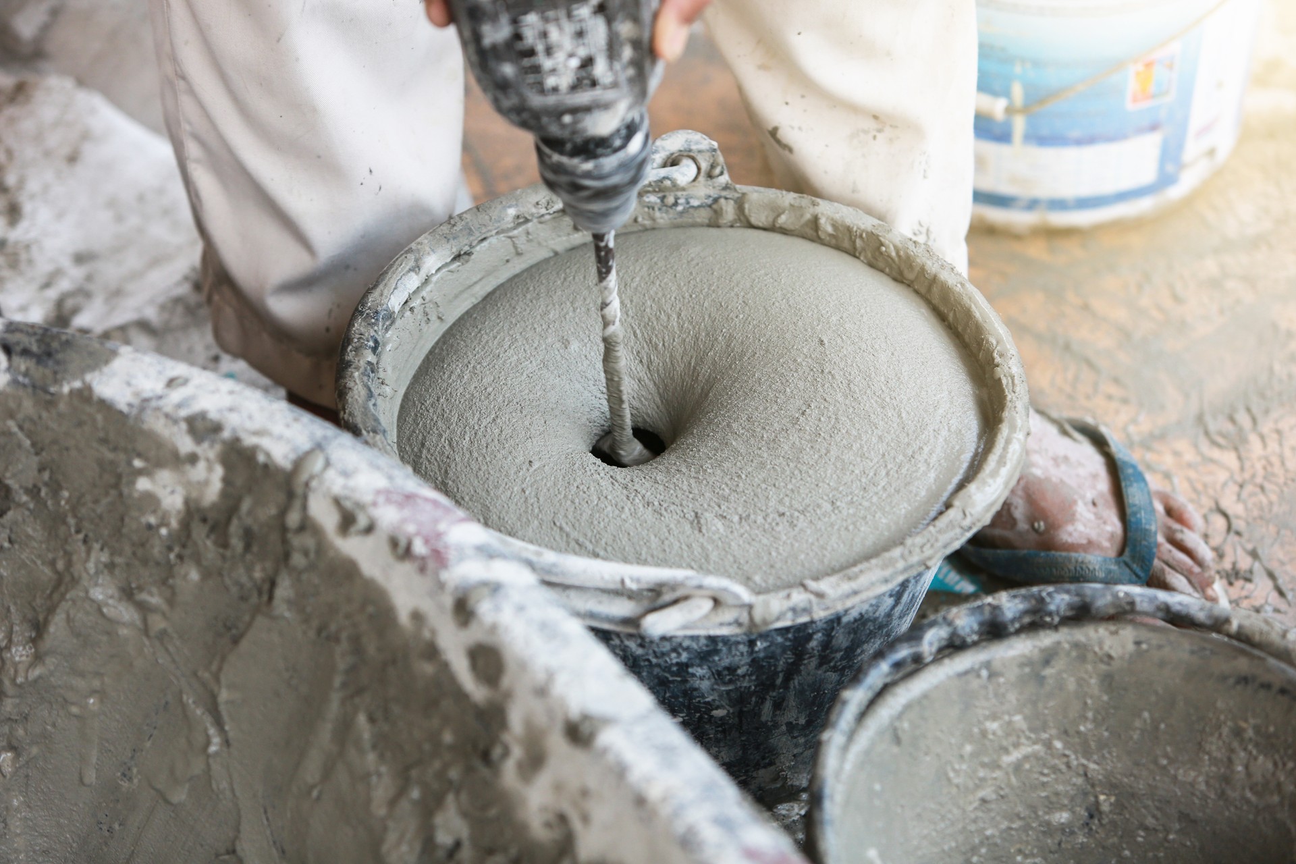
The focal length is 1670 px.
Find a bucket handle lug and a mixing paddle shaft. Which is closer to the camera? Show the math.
Bucket handle lug: at (687, 165), depth ≈ 86.8 cm
Mixing paddle shaft: at (615, 360), depth ≈ 76.1 cm
Comparison: 76.1 < 86.8
Closer: mixing paddle shaft
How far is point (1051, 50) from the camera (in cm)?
111.4
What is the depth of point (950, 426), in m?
0.769
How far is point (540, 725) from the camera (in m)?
0.566
